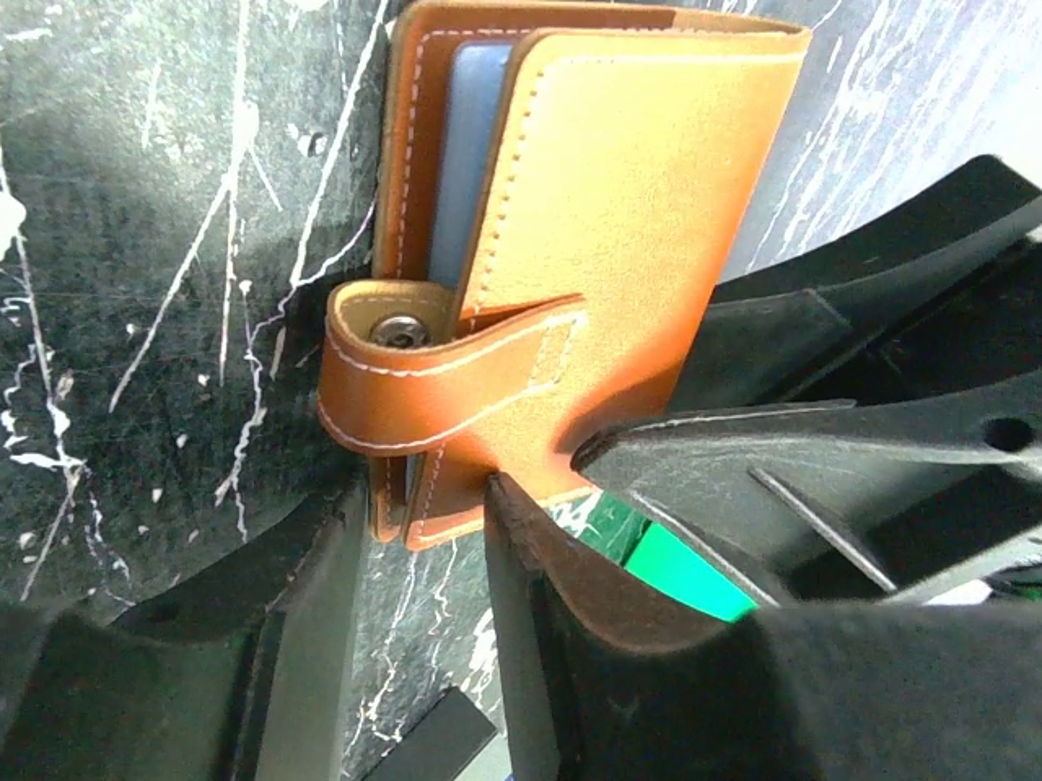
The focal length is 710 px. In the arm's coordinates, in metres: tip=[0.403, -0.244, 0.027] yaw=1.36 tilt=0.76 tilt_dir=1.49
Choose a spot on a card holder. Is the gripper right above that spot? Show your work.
Card holder: at (645, 85)
Where the gripper would land: (422, 480)
Gap right in the picture ≈ 0.028 m
Gap up in the picture ≈ 0.080 m
Picture right, in the arm's axes = (cos(yaw), sin(yaw)) = (cos(1.36), sin(1.36)) = (0.209, 0.978)
Picture up, in the arm's axes = (-sin(yaw), cos(yaw)) = (-0.978, 0.209)
Move = gap right * picture right + gap up * picture up = 0.028 * (0.209, 0.978) + 0.080 * (-0.978, 0.209) = (-0.072, 0.044) m
Goal = tip + move = (0.403, -0.244) + (-0.072, 0.044) = (0.331, -0.200) m
Distance to move = sqrt((-0.072)^2 + 0.044^2) = 0.084 m
Lined up (within 0.02 m)? 0.084 >= 0.02, so no
